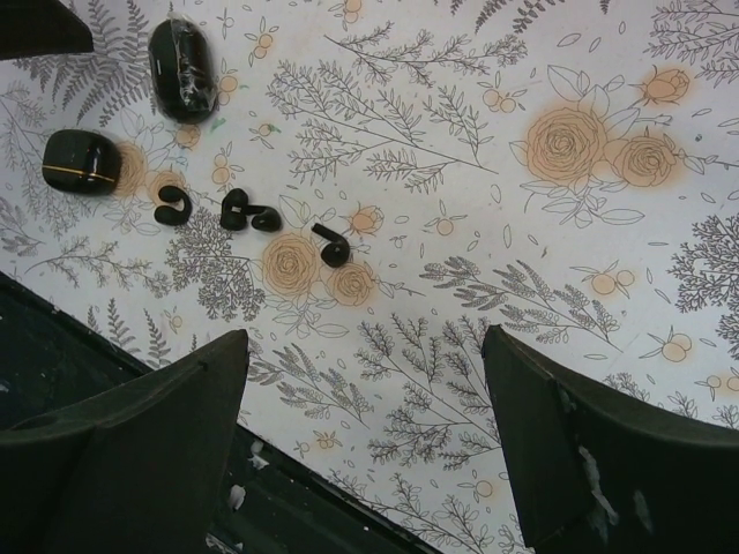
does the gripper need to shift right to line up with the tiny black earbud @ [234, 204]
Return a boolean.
False
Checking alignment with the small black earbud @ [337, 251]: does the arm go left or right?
left
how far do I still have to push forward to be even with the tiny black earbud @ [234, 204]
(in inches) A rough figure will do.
6
